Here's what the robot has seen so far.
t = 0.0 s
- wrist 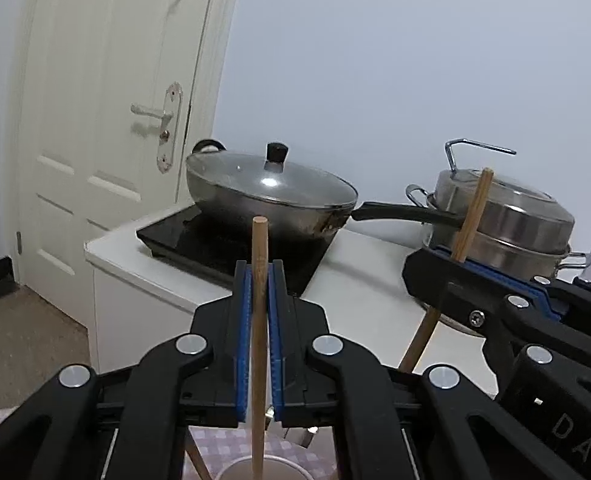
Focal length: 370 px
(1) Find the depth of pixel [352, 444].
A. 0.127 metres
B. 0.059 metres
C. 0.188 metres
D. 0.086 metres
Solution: B
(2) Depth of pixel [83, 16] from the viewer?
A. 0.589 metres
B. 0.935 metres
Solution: B
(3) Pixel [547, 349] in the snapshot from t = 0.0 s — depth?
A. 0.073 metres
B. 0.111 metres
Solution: A
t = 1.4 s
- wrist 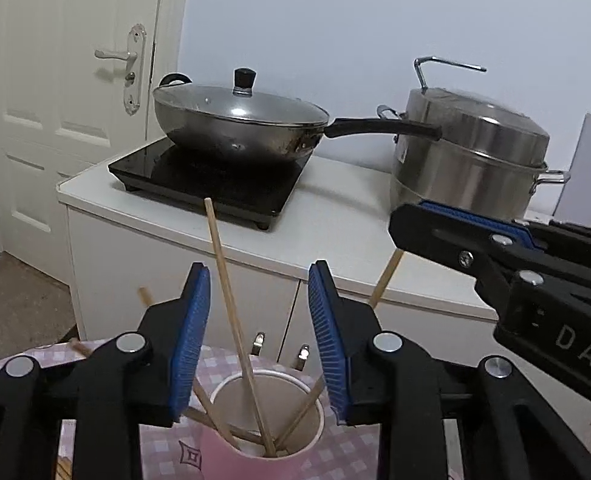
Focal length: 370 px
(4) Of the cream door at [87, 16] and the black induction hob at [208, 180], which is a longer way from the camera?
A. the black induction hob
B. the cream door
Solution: B
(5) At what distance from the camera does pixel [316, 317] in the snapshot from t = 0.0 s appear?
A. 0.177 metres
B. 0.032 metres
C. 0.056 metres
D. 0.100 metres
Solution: D
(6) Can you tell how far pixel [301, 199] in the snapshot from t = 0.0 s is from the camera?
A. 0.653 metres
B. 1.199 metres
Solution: A
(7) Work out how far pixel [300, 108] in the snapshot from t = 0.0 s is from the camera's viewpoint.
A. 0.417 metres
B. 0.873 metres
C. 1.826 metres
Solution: B
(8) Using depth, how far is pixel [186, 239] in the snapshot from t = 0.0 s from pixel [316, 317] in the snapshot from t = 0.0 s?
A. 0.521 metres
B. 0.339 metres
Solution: A
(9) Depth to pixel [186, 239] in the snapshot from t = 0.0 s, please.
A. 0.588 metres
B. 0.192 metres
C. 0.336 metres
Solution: A
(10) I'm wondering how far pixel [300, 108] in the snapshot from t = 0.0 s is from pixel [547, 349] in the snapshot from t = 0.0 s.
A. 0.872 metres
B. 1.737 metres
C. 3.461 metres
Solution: A
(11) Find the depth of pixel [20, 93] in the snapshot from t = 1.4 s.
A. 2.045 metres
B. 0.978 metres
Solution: B
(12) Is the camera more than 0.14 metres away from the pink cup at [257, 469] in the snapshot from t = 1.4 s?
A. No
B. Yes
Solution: B
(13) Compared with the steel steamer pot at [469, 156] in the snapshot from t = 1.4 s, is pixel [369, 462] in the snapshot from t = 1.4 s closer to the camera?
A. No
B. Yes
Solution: B
